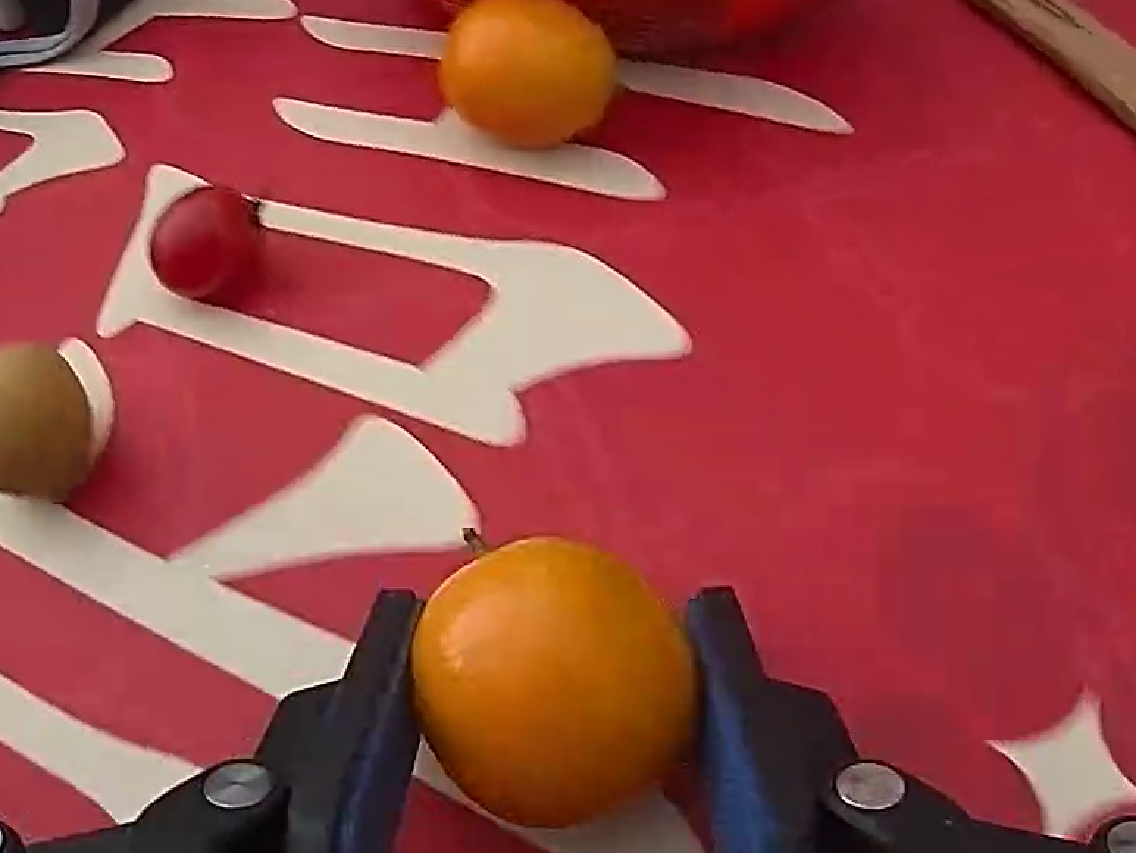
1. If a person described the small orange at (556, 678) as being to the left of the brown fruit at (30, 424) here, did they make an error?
yes
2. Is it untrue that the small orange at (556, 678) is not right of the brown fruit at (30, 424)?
yes
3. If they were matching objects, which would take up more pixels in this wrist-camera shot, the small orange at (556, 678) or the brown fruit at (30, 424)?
the small orange
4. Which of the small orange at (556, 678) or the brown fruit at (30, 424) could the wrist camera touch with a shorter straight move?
the small orange
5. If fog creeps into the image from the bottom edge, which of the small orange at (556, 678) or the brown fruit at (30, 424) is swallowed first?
the small orange
